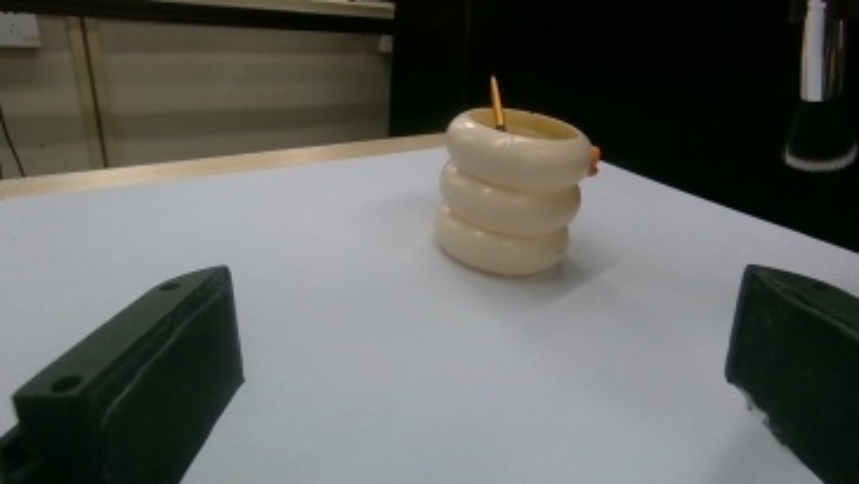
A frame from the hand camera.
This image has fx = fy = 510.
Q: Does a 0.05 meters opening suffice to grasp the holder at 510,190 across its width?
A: Nope.
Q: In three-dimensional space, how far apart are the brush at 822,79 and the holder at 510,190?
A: 17.0 centimeters.
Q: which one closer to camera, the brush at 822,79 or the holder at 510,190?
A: The brush.
